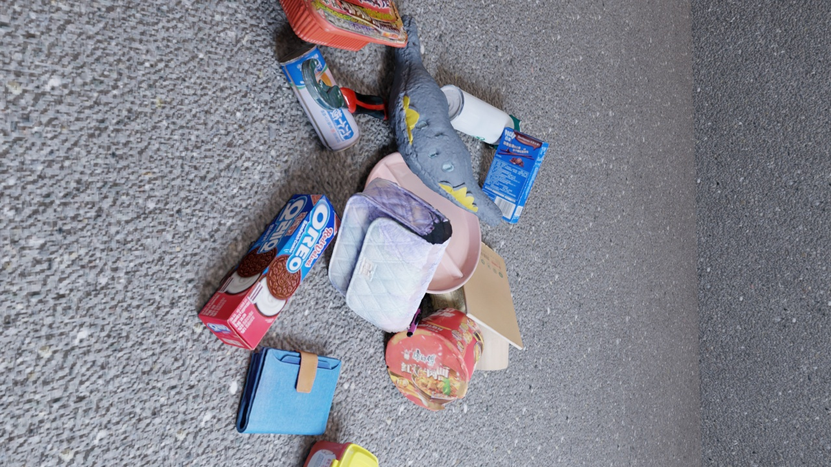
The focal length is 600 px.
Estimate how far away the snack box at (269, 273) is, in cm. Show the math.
Edge pixels: (326, 197), (219, 340)
Real size across the view ≈ 21.5 cm
Size in pixels = sqrt((326 - 219)^2 + (340 - 197)^2) = 179 px
Distance = focal length * real size / size in pixels = 600 * 21.5 / 179 = 72.1 cm
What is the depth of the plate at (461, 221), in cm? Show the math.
Edge pixels: (392, 152), (468, 281)
Real size across the view ≈ 22.9 cm
Size in pixels = sqrt((468 - 392)^2 + (281 - 152)^2) = 150 px
Distance = focal length * real size / size in pixels = 600 * 22.9 / 150 = 91.6 cm
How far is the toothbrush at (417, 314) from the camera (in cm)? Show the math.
Edge pixels: (427, 295), (406, 335)
Real size across the view ≈ 6.8 cm
Size in pixels = sqrt((427 - 406)^2 + (335 - 295)^2) = 45 px
Distance = focal length * real size / size in pixels = 600 * 6.8 / 45 = 90.7 cm
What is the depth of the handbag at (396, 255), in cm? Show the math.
Edge pixels: (411, 193), (355, 313)
Real size across the view ≈ 17.1 cm
Size in pixels = sqrt((411 - 355)^2 + (313 - 193)^2) = 132 px
Distance = focal length * real size / size in pixels = 600 * 17.1 / 132 = 77.7 cm
